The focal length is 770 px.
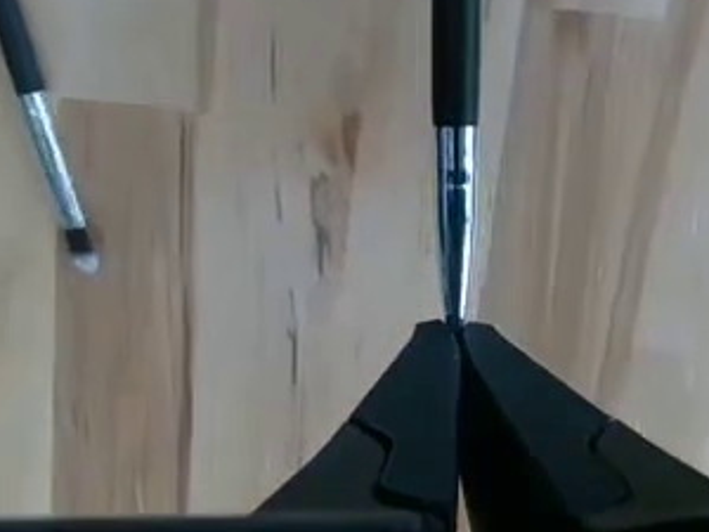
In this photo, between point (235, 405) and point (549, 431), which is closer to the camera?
point (549, 431)

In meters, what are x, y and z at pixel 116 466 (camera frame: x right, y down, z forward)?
(-0.077, 0.065, 0.259)

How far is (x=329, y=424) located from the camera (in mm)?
257

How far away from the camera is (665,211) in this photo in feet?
0.784

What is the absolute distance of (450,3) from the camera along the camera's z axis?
9.8cm

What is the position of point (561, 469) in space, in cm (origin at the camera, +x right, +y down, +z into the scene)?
(1.8, 1.7, 6.6)

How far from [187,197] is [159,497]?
0.103 metres

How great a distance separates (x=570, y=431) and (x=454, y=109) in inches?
1.79

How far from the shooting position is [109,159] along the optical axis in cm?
23.0

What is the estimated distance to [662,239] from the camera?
0.792 ft

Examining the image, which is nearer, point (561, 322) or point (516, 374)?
point (516, 374)

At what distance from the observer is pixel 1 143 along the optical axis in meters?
0.228

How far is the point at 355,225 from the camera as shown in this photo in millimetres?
238

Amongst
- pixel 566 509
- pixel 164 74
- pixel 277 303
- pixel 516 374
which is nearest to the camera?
pixel 566 509

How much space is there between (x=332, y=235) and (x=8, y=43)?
10.8cm

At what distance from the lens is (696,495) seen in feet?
0.202

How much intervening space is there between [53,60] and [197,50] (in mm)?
41

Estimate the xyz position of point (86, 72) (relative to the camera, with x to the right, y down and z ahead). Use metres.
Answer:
(-0.078, -0.056, 0.223)

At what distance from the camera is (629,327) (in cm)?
25.0

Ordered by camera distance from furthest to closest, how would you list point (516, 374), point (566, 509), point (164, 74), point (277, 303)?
point (277, 303)
point (164, 74)
point (516, 374)
point (566, 509)

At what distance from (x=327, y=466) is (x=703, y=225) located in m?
0.210

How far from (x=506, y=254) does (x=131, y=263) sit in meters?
0.117
